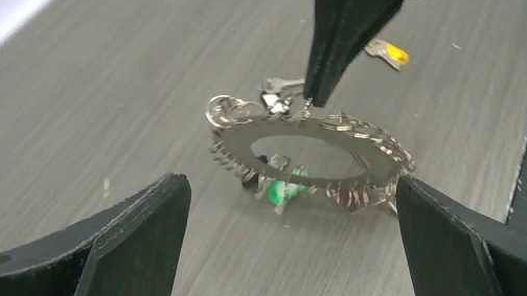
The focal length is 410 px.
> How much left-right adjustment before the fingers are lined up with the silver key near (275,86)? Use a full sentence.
With respect to the gripper tips, the lateral displacement of the silver key near (275,86) is 2.4 cm to the left.
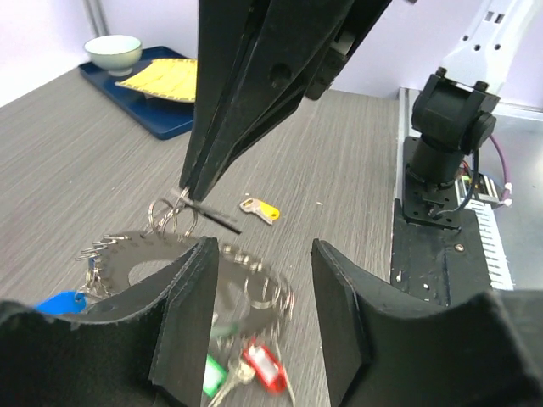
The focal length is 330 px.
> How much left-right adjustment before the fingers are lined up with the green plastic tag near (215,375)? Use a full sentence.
With respect to the gripper tips, the lateral displacement of the green plastic tag near (215,375) is 4.4 cm to the left.
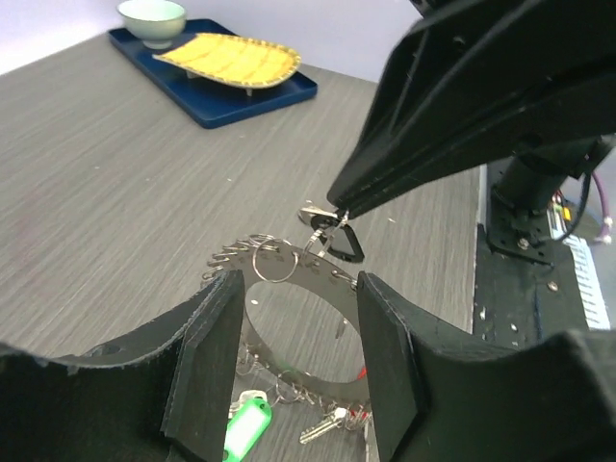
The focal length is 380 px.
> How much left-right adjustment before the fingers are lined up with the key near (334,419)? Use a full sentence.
With respect to the gripper tips, the lateral displacement of the key near (334,419) is 2.1 cm to the right.
